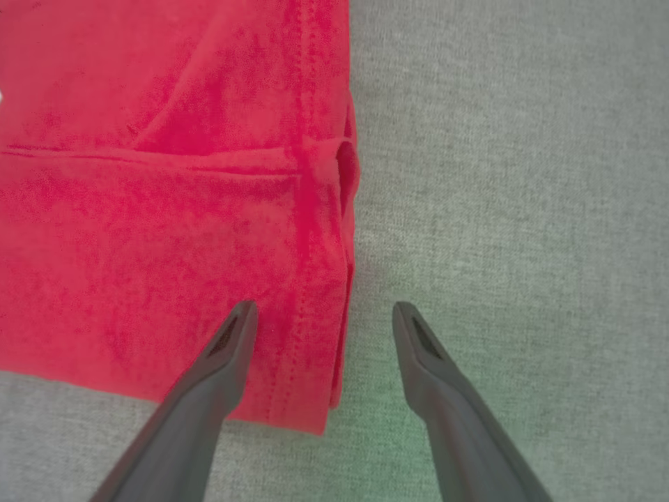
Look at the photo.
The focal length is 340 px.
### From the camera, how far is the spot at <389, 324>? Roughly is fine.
about 12 cm

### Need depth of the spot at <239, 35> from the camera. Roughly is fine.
about 12 cm

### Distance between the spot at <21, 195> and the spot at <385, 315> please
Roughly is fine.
about 13 cm

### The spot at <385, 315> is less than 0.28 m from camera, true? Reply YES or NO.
YES

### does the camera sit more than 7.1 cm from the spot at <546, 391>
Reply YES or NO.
YES

